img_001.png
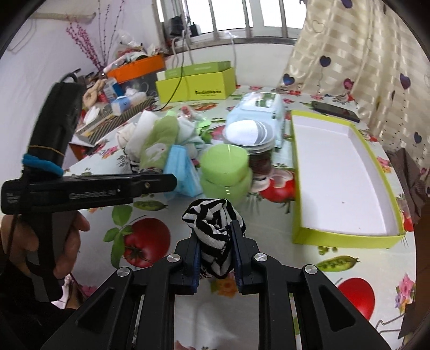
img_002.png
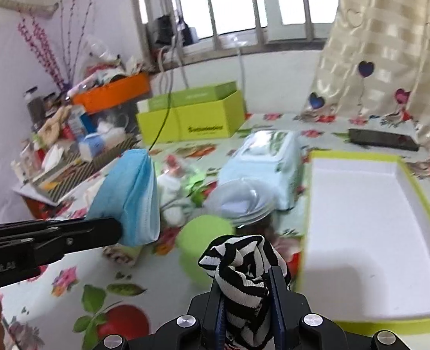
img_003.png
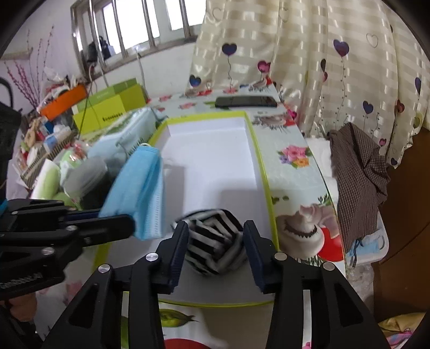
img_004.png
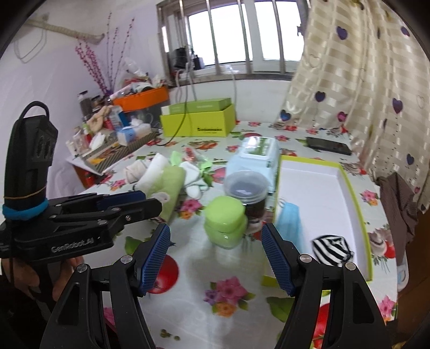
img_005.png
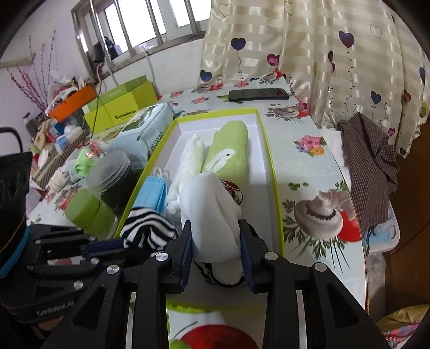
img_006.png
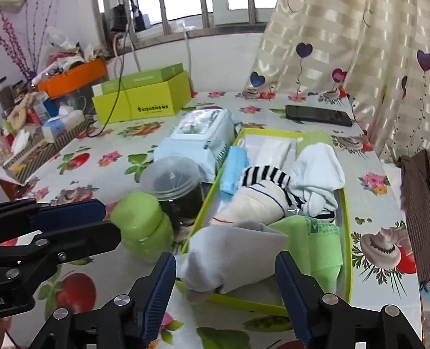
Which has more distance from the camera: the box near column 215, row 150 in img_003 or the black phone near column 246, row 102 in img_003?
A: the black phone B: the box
A
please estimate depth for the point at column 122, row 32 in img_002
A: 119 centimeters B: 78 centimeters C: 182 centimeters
B
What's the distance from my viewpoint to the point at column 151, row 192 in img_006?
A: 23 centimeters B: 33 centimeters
A
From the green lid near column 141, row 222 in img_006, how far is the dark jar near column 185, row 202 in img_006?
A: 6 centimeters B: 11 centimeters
A
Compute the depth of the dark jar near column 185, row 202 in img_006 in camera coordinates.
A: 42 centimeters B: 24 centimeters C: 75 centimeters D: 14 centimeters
B
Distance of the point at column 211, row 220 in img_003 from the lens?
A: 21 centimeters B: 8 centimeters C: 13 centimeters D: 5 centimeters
C
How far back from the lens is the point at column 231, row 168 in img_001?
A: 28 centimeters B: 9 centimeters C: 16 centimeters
C
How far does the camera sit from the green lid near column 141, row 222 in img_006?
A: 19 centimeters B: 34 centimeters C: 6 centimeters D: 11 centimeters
A
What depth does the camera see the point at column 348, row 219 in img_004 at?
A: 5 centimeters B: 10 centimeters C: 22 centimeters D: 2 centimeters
C
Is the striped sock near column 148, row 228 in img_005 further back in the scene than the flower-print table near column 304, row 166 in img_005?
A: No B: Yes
A
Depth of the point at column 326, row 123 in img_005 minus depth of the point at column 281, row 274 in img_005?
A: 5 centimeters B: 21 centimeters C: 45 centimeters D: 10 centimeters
C
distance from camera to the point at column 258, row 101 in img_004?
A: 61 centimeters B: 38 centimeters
A
